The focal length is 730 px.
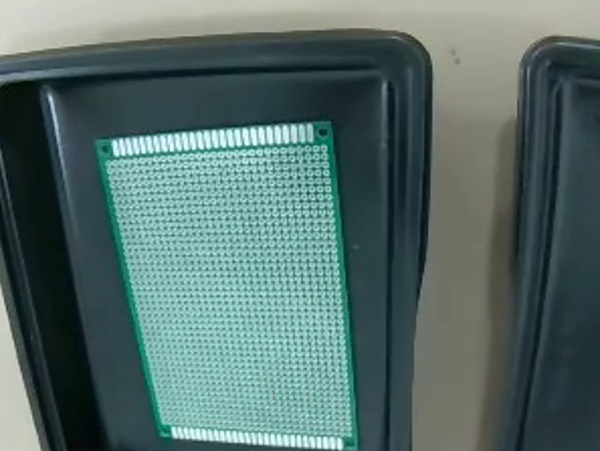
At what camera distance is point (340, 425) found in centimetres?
25.3

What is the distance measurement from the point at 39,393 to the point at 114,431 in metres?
0.046

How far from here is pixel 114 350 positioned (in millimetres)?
264

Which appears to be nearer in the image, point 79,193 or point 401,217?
point 401,217

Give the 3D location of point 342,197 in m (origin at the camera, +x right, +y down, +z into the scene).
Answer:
(0.013, -0.009, 0.224)

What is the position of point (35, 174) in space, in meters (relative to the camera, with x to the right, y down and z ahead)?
(-0.087, -0.019, 0.232)

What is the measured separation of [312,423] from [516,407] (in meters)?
0.080

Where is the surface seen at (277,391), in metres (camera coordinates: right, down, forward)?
(-0.008, 0.059, 0.255)

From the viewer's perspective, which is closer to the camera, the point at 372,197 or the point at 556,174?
the point at 556,174

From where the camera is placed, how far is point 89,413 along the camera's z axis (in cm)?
26.6

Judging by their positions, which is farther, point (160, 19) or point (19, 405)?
point (19, 405)

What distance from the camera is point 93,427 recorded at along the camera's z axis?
10.67 inches

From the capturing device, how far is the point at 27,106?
8.82 inches

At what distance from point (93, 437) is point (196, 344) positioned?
2.46 inches

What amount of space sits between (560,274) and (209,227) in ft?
0.371

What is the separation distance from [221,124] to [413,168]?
69mm

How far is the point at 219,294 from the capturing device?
0.807 ft

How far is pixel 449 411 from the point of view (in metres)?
0.243

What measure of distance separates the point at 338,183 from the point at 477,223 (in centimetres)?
4.4

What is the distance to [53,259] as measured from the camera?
9.58 inches

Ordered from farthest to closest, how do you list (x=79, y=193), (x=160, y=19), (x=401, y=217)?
(x=79, y=193) → (x=160, y=19) → (x=401, y=217)

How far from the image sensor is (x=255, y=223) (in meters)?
0.234

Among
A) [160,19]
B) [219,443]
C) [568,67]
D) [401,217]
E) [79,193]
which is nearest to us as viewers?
[568,67]
